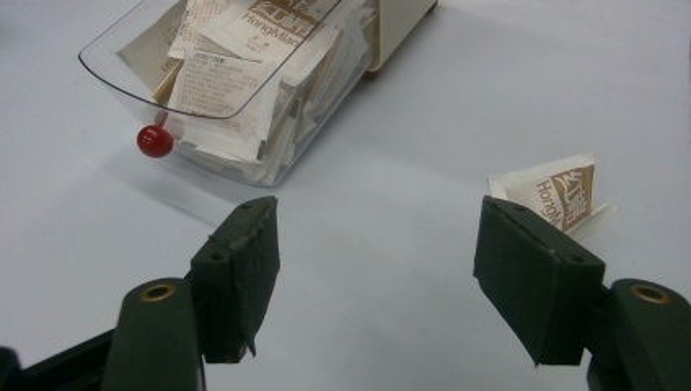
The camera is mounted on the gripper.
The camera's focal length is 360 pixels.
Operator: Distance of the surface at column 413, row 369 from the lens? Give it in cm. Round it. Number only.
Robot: 14
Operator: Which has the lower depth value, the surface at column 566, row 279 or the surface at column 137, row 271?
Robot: surface at column 566, row 279
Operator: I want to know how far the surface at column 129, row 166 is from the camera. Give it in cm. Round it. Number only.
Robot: 22
